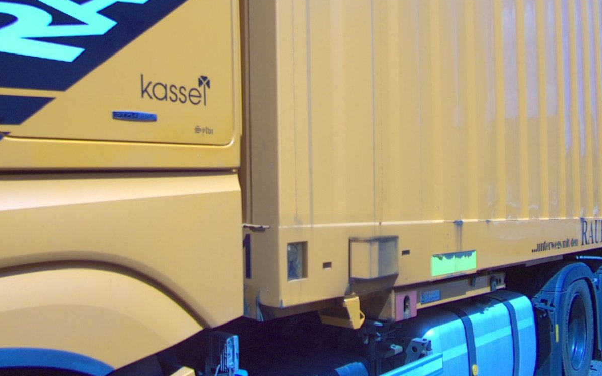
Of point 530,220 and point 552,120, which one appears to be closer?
point 530,220

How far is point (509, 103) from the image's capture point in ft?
10.6

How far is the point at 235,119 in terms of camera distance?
1619mm

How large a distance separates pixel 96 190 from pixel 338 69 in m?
0.89

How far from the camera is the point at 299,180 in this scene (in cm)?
211

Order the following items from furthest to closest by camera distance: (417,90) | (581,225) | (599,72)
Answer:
(599,72)
(581,225)
(417,90)

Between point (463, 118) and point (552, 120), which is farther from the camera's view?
point (552, 120)

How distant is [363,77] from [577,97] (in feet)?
10.9

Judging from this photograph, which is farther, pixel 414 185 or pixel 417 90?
pixel 417 90

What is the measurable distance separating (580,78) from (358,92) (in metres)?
3.45

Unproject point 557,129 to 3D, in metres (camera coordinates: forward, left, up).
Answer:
(3.92, -1.84, 0.41)

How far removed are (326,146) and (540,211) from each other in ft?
6.81

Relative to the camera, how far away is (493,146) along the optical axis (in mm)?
3051

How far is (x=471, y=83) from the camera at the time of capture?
2.91m

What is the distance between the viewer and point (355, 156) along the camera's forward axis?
228 centimetres

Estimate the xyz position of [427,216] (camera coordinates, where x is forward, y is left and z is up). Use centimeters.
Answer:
(244, -58, -13)

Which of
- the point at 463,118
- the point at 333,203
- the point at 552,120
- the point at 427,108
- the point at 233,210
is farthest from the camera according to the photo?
the point at 552,120

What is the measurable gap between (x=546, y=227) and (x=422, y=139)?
1681mm

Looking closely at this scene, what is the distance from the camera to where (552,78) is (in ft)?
12.7

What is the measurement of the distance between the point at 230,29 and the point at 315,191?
2.61 ft

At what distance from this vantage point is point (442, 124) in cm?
261

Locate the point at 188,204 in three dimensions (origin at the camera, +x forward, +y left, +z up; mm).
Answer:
(2052, 471, -67)

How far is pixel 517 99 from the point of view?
338 cm
